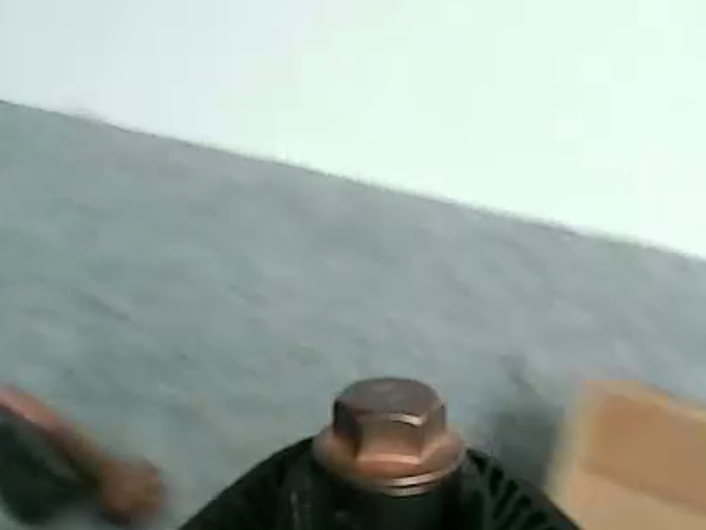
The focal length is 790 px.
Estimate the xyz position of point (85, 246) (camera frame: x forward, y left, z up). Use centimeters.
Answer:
(35.2, 11.2, 0.7)

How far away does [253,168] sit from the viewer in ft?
1.440

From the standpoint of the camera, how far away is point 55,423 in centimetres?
25.4

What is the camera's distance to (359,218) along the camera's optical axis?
1.358 ft

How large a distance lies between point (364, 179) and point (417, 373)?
0.165 meters

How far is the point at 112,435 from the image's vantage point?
0.862ft

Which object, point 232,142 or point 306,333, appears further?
point 232,142

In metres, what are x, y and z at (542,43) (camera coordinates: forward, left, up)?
(0.400, -0.095, 0.111)

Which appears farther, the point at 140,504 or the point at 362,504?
the point at 140,504

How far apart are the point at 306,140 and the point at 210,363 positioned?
0.179 m

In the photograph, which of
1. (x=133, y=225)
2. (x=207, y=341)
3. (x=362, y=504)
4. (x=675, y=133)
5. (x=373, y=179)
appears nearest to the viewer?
(x=362, y=504)

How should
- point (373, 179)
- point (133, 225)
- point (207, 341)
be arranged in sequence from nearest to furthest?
1. point (207, 341)
2. point (133, 225)
3. point (373, 179)

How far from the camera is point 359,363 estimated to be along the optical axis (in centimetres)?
31.3

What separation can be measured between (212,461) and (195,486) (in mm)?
12

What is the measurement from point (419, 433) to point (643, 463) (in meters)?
0.186

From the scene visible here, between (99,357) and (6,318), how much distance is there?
0.129ft

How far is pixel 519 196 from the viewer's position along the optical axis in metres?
0.441

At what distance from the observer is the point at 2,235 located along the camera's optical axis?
13.75 inches

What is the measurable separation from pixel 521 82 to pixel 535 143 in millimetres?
35

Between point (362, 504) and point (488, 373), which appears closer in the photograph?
point (362, 504)

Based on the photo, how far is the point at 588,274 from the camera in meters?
0.404

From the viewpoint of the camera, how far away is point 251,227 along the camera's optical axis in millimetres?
387

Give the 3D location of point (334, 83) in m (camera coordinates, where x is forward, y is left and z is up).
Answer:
(0.425, 0.009, 0.094)
